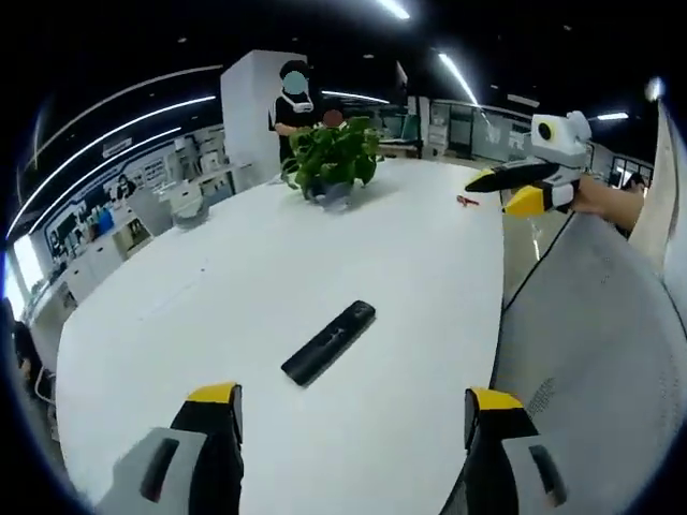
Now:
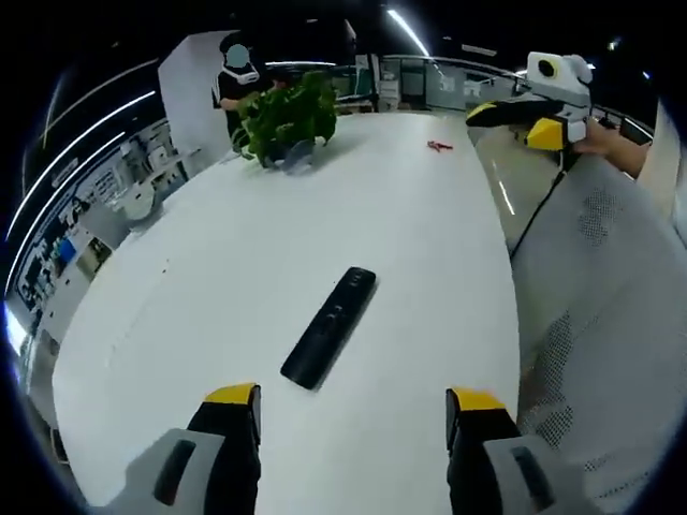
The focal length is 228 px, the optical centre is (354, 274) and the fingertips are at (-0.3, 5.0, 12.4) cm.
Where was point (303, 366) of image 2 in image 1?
[299, 368]
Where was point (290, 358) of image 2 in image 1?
[290, 360]
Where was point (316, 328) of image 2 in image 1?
[317, 342]
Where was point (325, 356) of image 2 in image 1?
[319, 363]
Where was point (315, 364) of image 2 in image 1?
[309, 368]
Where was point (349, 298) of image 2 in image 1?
[349, 324]
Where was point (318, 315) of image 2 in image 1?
[321, 333]
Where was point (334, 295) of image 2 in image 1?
[337, 319]
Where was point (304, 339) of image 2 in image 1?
[305, 348]
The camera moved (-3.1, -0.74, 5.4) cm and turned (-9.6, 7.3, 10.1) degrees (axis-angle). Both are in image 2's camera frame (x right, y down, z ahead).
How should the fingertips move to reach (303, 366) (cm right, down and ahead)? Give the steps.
Match in image 1: (299, 368)
Lens distortion: small
Without the rotation = (299, 368) rotated by (9.6, -7.3, -10.1) degrees = (285, 339)
Disparity in y = 339 - 366 = -27 px
Pixels from centre = 339 - 274 = 65 px
Depth = (focal length × move down - pixels from centre × move ahead) / disparity = (228 × (-0.74) - 65 × 5.4) / (-27) = (-168.72 - 351) / (-27) = -519.72 / (-27) = 19.2 cm
Right of the camera ≈ -4.7 cm
Down from the camera ≈ 8.4 cm
From the fingertips = (right, down, depth) - fingertips = (-4.7, 8.4, 19.2) - (-0.3, 5.0, 12.4) = (-4.4, 3.4, 6.8) cm
Between the fingers? no
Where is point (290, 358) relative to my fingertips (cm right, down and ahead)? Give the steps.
Match in image 1: (290, 360)
Lens distortion: too large to triangulate
Depth ≈ 20.6 cm
Right of the camera ≈ -6.3 cm
Down from the camera ≈ 8.2 cm
From the fingertips = (right, down, depth) - fingertips = (-6.3, 8.2, 20.6) - (-0.3, 5.0, 12.4) = (-6.0, 3.2, 8.2) cm
Between the fingers? no
